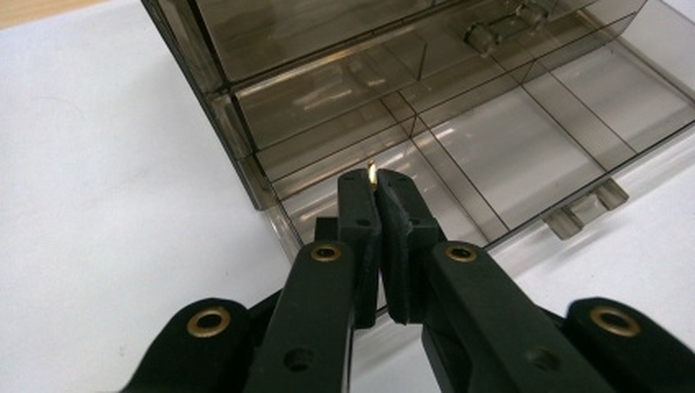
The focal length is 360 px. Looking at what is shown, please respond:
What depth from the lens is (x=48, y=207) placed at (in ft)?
0.544

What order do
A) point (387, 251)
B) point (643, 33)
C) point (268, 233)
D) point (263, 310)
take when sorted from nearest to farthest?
point (263, 310), point (387, 251), point (268, 233), point (643, 33)

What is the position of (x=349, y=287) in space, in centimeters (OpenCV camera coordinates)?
(0.1, 1.7, 6.5)

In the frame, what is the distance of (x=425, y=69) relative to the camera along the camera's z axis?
13.8 centimetres

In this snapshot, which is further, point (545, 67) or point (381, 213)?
point (545, 67)

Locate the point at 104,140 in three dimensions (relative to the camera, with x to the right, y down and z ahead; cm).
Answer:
(-12.7, -2.9, 18.4)

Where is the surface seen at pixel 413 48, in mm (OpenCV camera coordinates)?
(24, -52, 125)

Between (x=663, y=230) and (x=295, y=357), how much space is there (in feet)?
0.572

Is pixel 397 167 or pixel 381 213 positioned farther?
pixel 397 167

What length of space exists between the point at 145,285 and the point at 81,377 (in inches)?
1.48

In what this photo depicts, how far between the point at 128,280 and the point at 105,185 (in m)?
0.053

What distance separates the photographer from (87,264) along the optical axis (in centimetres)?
15.2

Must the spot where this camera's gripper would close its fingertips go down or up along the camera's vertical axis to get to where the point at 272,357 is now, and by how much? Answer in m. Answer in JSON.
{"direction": "down", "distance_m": 0.016}

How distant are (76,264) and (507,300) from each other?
0.172m

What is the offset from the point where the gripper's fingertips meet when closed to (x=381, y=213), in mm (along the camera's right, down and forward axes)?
(-1, -2, -11)

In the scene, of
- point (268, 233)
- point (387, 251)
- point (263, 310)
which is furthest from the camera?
point (268, 233)

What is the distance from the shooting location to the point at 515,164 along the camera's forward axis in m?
0.167

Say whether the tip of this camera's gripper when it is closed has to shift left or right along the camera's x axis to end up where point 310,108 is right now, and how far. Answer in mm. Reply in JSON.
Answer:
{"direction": "left", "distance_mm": 23}

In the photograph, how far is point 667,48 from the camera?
0.201 metres

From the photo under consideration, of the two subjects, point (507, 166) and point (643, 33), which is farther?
point (643, 33)

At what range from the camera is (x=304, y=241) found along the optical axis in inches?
5.95

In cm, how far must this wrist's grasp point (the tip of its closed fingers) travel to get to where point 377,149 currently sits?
6.2

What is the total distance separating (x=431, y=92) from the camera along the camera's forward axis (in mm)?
153

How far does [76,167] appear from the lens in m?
0.176

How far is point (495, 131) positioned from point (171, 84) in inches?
7.06

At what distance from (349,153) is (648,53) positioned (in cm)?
18.4

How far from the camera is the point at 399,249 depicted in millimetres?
85
